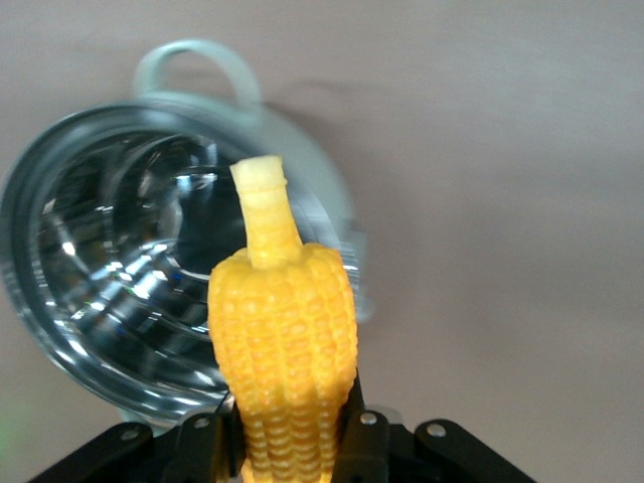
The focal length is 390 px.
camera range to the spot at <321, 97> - 337 millimetres
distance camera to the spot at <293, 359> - 114 millimetres
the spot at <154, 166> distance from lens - 329 millimetres
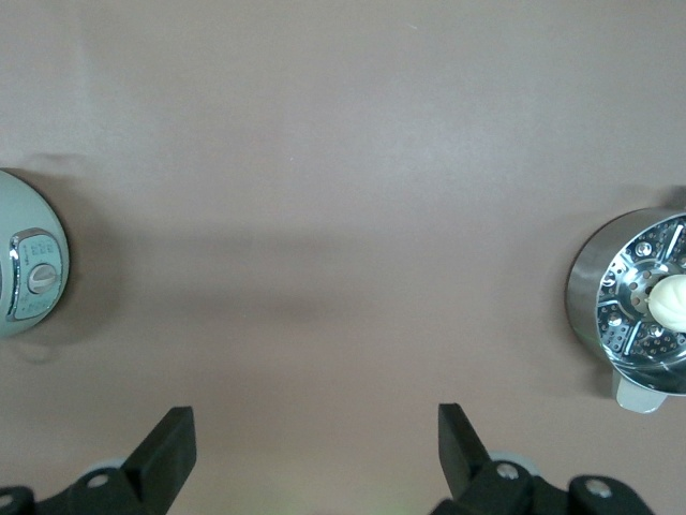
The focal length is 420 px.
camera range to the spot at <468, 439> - 119 millimetres
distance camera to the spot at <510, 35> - 533 millimetres
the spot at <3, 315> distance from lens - 502 millimetres
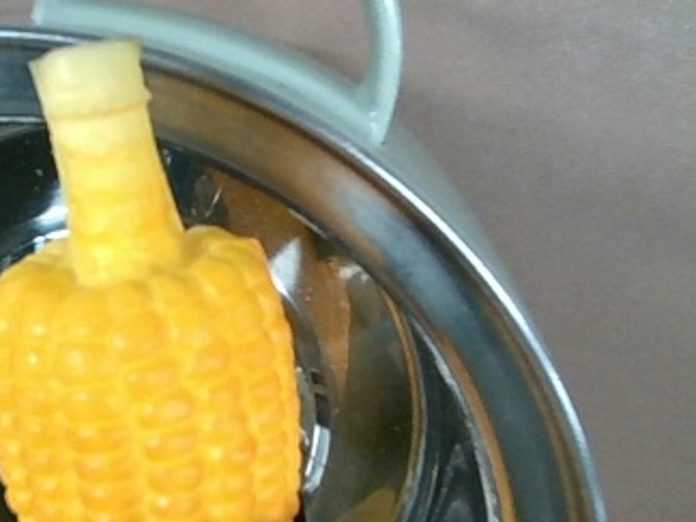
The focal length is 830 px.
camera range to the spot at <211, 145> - 144 millimetres
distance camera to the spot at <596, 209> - 290 millimetres
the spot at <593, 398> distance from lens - 308 millimetres
